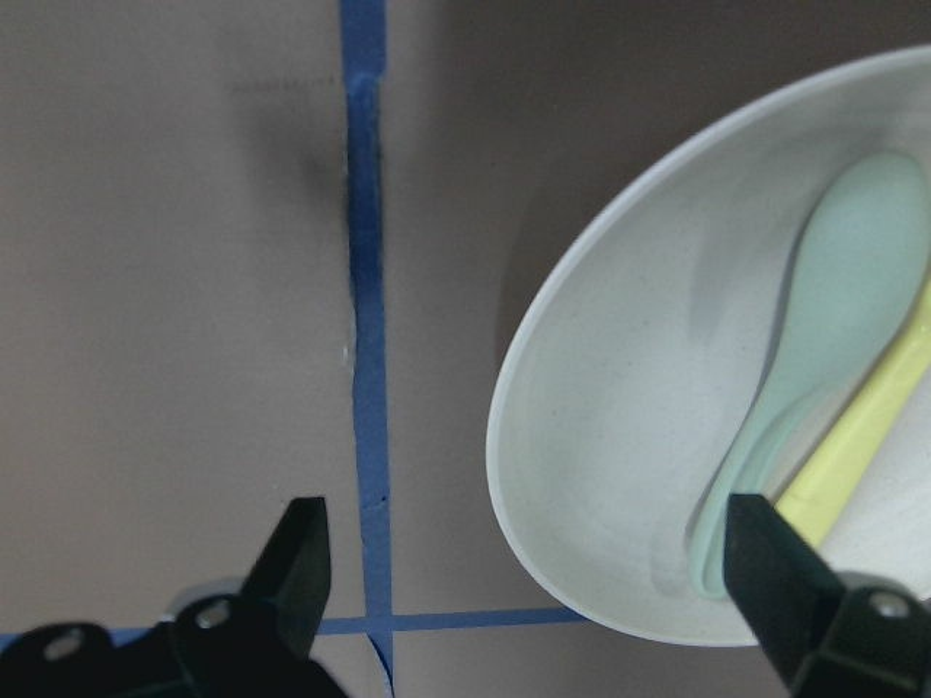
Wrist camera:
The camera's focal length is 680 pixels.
What's the distance between the gripper's fingertips and the spoon at (861, 261)?
A) 4.4 inches
B) 9.1 inches
C) 2.1 inches
Answer: A)
Estimate the left/right move needed to align the gripper with the round off-white plate at (632, 371).
A) right 1.3 inches
B) left 1.3 inches
Answer: A)
Camera distance of the round off-white plate at (632, 371)?
A) 2.0 inches
B) 8.1 inches
C) 4.0 inches
Answer: B)
